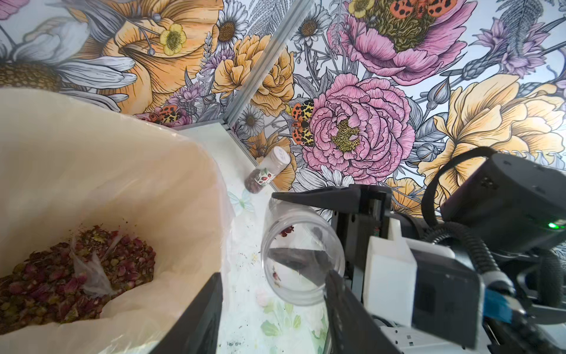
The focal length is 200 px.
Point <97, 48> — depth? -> 0.336 m
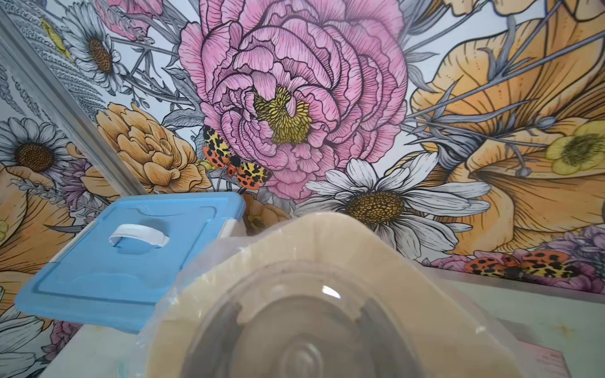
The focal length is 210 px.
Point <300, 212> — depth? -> 0.474 m
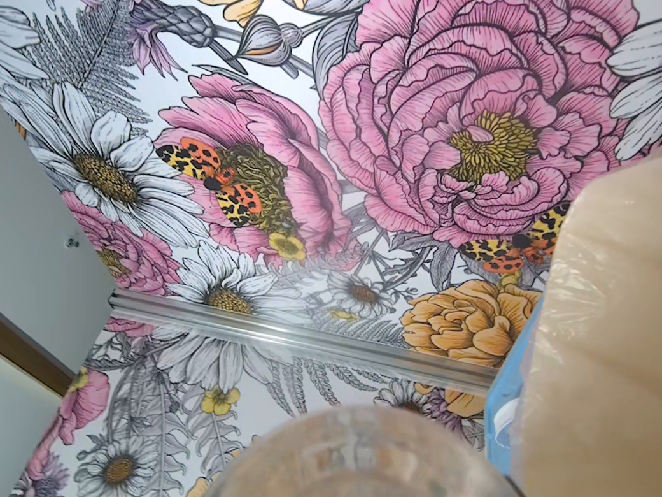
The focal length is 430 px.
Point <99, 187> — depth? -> 0.687 m
